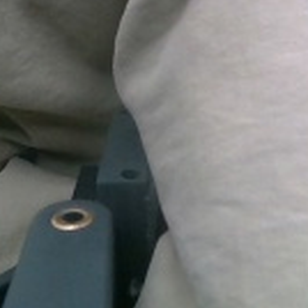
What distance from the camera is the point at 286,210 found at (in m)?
0.066

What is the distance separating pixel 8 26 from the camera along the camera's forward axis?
11.1 centimetres

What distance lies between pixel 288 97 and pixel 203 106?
12mm

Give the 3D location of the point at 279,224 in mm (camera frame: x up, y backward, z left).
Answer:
(-9, -66, -16)

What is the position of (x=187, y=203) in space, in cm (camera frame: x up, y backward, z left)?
(-0.7, -7.2, -0.5)

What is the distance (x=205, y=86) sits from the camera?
0.073 meters

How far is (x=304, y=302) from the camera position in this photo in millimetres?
64

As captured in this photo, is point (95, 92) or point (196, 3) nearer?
point (196, 3)

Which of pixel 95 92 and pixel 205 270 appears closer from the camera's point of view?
pixel 205 270

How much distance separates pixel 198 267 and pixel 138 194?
1.8cm

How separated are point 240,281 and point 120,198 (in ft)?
0.085

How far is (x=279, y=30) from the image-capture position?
7.1 cm

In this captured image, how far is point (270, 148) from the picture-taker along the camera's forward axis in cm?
6.8

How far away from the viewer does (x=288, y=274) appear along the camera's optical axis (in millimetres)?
65

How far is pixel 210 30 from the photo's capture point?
0.241 ft

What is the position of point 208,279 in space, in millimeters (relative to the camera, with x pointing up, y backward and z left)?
(-16, -68, -7)

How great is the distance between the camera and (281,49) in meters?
0.070

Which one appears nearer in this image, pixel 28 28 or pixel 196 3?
pixel 196 3

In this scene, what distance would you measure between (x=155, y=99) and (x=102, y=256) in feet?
0.084
